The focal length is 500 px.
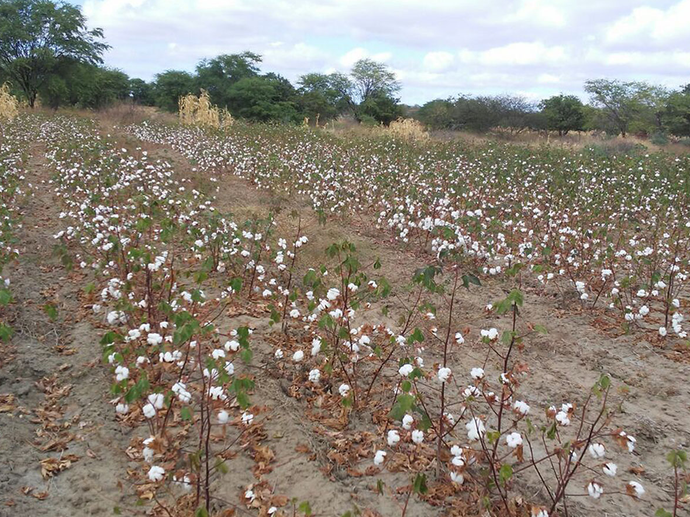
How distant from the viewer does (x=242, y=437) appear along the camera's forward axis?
3.16 meters

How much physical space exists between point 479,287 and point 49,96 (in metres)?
31.6

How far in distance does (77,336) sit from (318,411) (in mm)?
2289

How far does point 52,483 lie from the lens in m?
2.74

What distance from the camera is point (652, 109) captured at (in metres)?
31.7

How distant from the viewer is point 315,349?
9.98 feet

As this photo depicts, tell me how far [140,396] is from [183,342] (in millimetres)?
357

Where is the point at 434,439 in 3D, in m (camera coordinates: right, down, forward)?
(0.57, 1.15, 3.17)

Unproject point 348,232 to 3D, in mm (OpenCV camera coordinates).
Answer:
(59, -416, 8025)

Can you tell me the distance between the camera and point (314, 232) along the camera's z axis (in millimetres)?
7690

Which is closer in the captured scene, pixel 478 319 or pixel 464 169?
pixel 478 319

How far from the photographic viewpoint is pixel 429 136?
22114 millimetres

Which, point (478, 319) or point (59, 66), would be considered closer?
point (478, 319)

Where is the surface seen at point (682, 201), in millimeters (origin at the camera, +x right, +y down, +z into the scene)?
(5921, -1008, 8806)

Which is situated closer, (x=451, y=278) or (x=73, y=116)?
(x=451, y=278)

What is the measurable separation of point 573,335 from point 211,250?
12.9 ft

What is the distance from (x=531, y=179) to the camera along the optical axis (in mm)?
10467

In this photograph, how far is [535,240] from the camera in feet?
24.1

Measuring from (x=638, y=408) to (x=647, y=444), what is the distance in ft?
1.41

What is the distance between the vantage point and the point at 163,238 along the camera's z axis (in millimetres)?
4098

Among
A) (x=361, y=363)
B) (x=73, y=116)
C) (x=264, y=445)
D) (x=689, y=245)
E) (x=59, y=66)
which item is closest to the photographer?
(x=264, y=445)

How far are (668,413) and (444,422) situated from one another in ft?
6.41

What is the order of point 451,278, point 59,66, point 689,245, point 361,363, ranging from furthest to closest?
point 59,66
point 689,245
point 451,278
point 361,363
